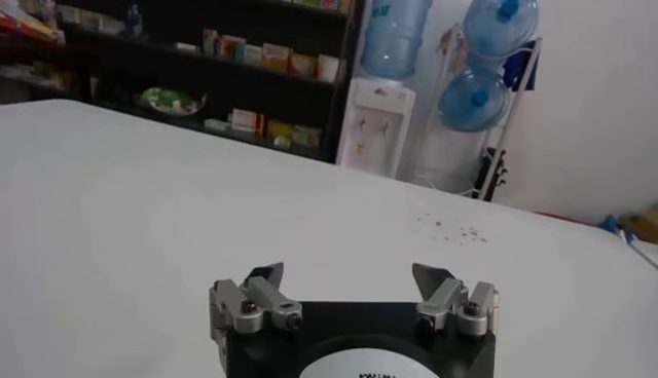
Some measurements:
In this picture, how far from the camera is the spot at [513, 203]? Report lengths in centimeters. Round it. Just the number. 194
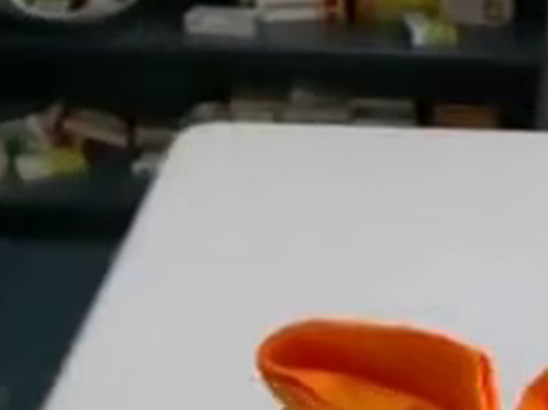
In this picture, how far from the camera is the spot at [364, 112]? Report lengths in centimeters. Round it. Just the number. 193
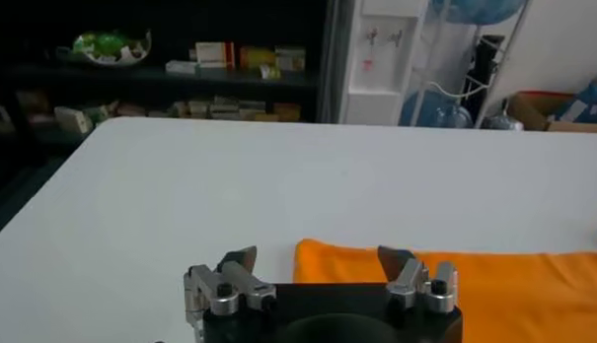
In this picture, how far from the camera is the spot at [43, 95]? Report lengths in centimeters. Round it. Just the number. 172
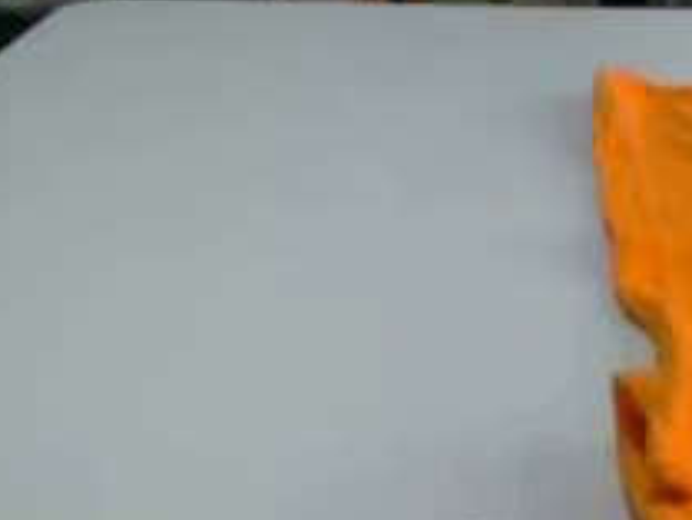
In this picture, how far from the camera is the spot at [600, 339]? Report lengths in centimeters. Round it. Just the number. 31
